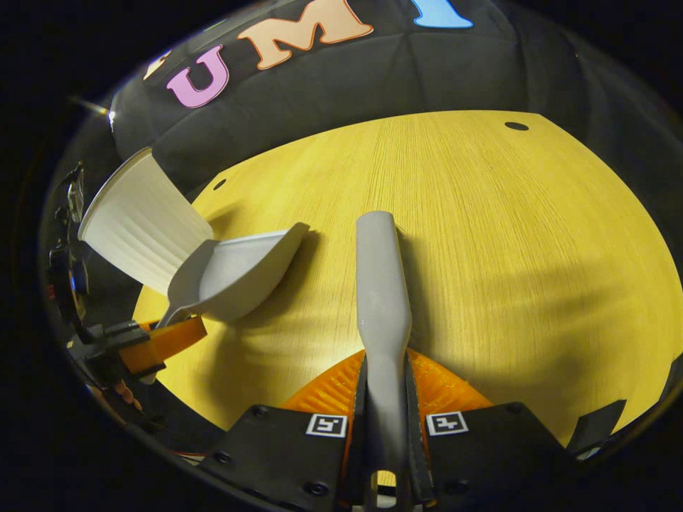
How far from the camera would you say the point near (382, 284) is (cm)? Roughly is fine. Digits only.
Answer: 13
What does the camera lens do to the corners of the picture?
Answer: The wide, fisheye-style view leaves the corners of the picture black.
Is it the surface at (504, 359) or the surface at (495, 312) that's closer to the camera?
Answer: surface at (504, 359)
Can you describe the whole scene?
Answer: A gripper with orange fingers holds a grey tool over a yellow wood-grain table. To the left, another orange-tipped gripper holds a grey dustpan-like scoop next to a ribbed, off-white cup-shaped container. Colourful letters are stuck on a dark surface behind the table.
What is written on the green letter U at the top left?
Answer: The letter U is pink or purple rather than green, and no writing can be seen on it.
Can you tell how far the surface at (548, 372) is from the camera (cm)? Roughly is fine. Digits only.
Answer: 9
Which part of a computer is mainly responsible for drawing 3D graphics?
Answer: The graphics card (GPU)
